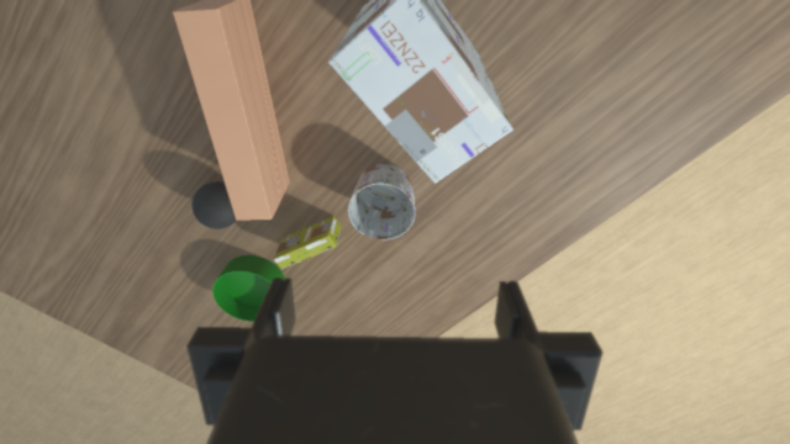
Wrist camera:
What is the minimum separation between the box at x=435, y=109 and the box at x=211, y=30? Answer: 5.0 in
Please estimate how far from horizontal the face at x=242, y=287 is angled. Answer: 0 degrees
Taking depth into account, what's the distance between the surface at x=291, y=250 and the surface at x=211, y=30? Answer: 12.2 in
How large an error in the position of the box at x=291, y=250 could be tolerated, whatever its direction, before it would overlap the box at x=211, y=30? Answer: 3.0 in
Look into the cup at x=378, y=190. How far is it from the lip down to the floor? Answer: 2.5 in
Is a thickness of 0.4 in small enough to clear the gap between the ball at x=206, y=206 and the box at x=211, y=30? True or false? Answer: true
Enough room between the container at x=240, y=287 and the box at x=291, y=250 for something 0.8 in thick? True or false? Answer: true
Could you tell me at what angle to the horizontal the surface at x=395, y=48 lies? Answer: 0 degrees
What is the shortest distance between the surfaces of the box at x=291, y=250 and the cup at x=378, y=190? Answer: 1.8 in
